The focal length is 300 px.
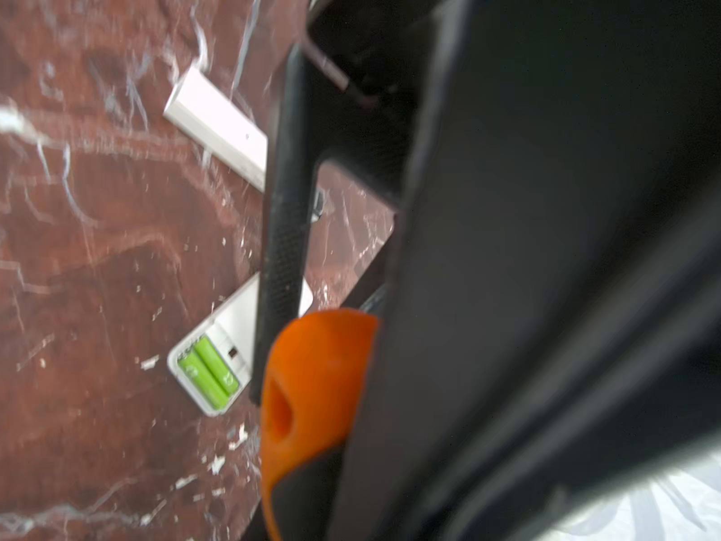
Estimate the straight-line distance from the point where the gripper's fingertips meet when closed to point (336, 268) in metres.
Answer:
0.265

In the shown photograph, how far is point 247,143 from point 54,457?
0.712 feet

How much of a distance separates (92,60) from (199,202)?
0.320 feet

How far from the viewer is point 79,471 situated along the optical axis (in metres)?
0.141

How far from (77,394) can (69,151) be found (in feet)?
0.413

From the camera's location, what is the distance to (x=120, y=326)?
0.166 metres

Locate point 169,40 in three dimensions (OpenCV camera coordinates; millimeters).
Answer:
(-146, -165, 220)

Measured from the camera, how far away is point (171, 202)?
0.202m

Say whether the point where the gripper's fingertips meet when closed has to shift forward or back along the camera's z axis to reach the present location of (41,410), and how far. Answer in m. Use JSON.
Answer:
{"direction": "forward", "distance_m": 0.039}

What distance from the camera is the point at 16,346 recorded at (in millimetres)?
128

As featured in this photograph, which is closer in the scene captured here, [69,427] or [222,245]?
[69,427]

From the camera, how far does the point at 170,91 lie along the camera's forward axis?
0.700 ft

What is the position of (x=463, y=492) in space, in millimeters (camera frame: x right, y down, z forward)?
(12, 25, 38)

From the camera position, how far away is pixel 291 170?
2.78 inches

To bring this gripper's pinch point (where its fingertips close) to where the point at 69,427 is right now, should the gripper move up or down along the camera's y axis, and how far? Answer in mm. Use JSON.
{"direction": "down", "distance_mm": 24}

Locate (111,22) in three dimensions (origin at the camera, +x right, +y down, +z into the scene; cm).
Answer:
(-16.4, -15.3, 18.6)

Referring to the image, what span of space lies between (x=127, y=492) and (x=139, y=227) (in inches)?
5.70

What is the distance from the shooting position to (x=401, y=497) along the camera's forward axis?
0.044 m

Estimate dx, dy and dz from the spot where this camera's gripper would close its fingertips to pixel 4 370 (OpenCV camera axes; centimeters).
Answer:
(-15.4, -0.8, 3.1)

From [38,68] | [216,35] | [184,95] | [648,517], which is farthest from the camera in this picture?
[648,517]

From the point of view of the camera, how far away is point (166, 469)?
0.573 ft

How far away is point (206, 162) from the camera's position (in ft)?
0.755

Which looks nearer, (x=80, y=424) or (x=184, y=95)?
(x=80, y=424)

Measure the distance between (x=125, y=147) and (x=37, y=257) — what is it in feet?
0.268

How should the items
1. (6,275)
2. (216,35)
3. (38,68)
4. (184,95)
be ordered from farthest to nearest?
1. (216,35)
2. (184,95)
3. (38,68)
4. (6,275)

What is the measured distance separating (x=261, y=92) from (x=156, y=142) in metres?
0.131

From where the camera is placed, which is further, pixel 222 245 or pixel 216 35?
pixel 216 35
